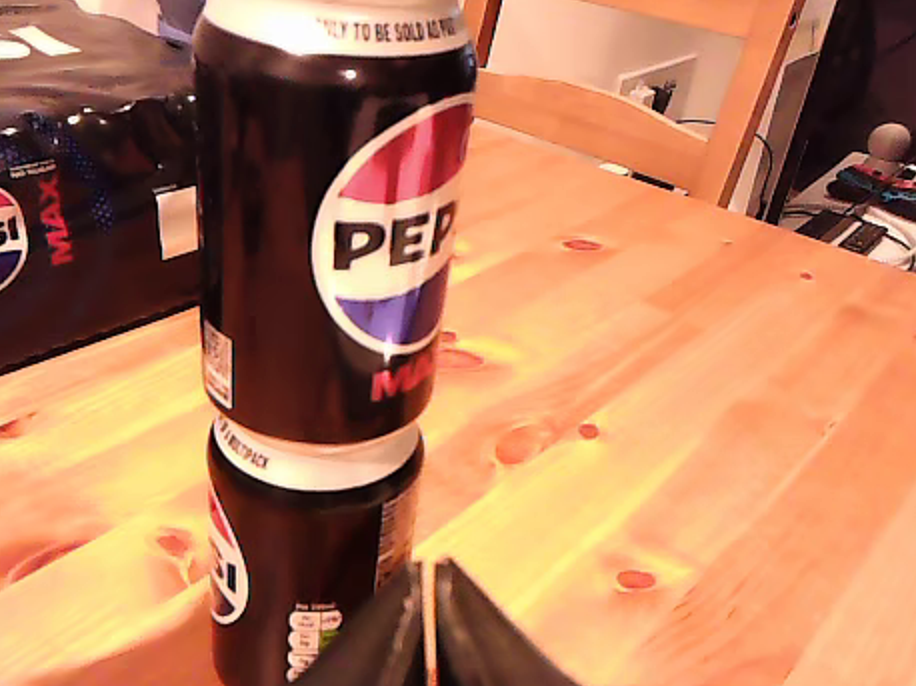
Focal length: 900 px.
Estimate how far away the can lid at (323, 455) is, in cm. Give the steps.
Real size ≈ 5.1 cm
Edges: (223, 452), (407, 459)
Size in the image = √((407 − 223)² + (459 − 452)²) = 184 px
Depth = focal length × real size / size in the image = 900 × 5.1 / 184 = 24.9 cm
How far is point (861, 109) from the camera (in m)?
2.719
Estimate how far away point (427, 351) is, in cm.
23.3
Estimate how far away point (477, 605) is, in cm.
11.5
